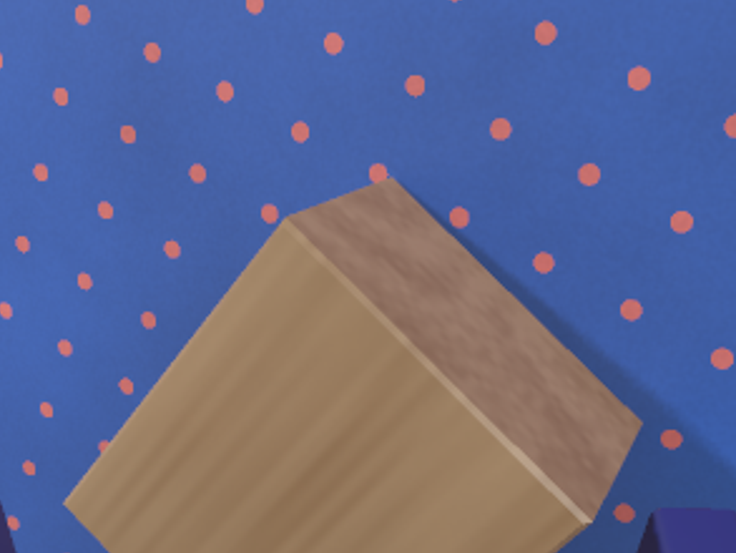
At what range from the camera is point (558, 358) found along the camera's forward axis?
14.1cm

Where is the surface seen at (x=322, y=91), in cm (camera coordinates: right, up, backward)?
(-0.6, 2.5, -15.1)

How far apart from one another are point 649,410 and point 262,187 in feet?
0.203

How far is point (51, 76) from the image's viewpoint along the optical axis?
0.550ft

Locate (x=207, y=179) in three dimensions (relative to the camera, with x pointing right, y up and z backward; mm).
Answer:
(-23, 14, -161)

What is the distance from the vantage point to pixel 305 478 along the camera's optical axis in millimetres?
126

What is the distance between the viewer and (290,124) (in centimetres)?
15.4

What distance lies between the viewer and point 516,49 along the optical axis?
5.51 inches

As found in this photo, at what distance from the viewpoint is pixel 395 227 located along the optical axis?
0.452 ft

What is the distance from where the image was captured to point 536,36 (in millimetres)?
139

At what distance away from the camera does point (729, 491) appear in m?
0.141

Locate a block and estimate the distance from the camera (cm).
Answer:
[352,461], 12.3 cm
